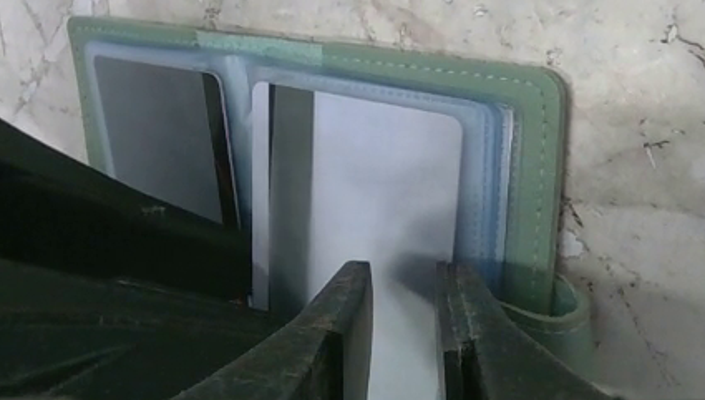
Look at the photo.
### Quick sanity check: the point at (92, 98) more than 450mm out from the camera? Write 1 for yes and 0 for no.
0

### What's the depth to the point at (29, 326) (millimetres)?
Close to 142mm.

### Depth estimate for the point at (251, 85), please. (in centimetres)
Maybe 17.4cm.

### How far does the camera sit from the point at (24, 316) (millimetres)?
Its depth is about 140mm.

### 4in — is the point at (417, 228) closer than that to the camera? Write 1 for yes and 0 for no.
0

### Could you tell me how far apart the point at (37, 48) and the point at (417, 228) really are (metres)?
Around 0.167m.

